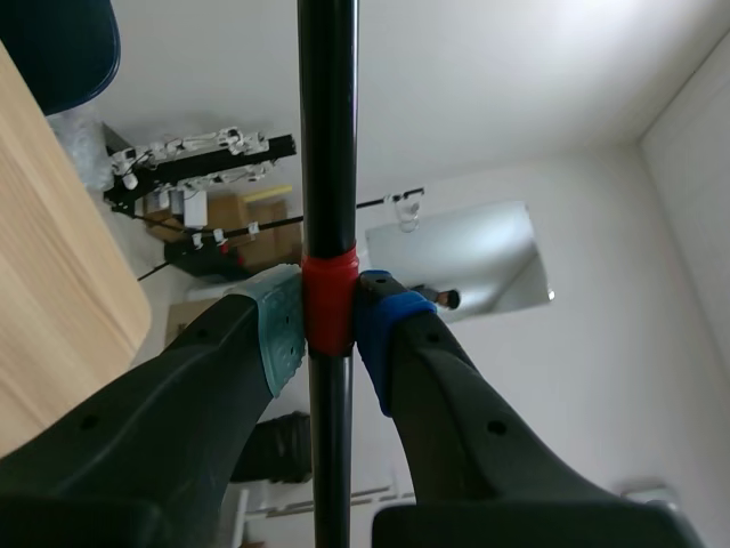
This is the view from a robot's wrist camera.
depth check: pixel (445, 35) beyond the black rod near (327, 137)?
yes
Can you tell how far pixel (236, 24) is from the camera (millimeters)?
1365 millimeters
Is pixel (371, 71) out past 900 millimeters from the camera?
yes
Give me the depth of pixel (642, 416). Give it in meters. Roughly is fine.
2.13 meters
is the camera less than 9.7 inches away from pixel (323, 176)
yes
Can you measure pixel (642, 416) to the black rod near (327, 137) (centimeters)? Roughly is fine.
253 centimeters
